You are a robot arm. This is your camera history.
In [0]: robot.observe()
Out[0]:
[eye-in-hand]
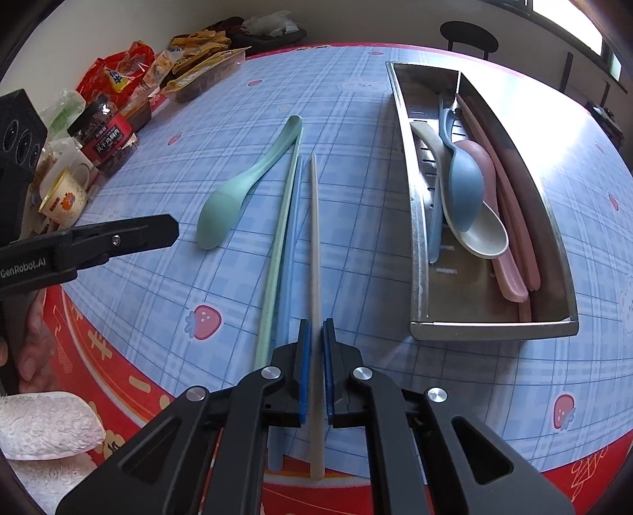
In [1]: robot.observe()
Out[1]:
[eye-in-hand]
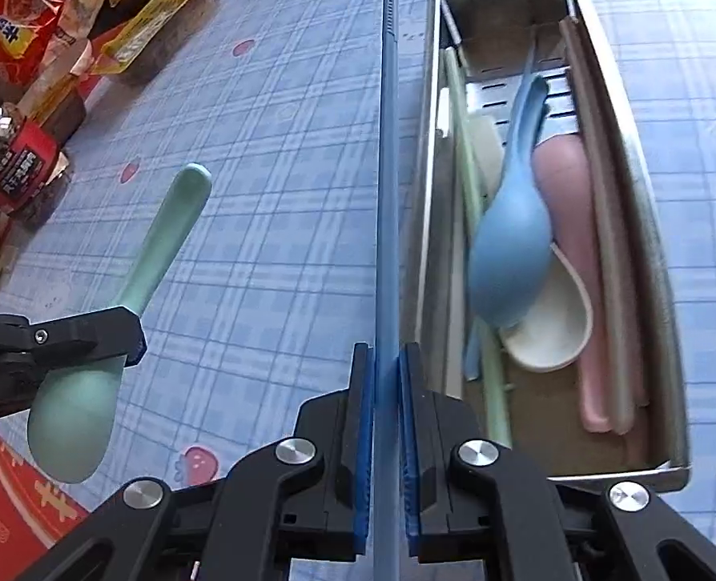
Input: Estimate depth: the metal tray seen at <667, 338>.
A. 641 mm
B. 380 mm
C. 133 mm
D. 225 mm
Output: C
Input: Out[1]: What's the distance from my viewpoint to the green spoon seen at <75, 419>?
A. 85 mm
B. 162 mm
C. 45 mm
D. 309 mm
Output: B
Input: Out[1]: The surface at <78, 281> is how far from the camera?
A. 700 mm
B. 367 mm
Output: B
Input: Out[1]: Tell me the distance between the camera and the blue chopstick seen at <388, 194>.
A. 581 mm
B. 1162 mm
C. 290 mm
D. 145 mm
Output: D
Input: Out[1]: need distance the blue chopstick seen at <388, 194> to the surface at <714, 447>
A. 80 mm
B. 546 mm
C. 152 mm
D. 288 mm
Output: C
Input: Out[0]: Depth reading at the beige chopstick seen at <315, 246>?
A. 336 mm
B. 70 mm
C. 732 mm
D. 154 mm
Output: D
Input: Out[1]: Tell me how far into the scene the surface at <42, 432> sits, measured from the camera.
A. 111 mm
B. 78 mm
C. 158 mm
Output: C
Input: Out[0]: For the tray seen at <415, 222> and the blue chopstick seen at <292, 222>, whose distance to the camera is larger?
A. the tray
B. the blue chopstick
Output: B
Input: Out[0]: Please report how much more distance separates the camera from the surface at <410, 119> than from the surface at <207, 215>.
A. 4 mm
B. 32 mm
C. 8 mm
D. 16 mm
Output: B
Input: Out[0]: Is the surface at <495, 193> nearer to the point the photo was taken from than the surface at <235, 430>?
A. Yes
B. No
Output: B
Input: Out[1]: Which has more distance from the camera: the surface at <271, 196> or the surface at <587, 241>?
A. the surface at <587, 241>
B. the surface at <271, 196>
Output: B
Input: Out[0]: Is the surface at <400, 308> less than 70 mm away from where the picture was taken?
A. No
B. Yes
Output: A
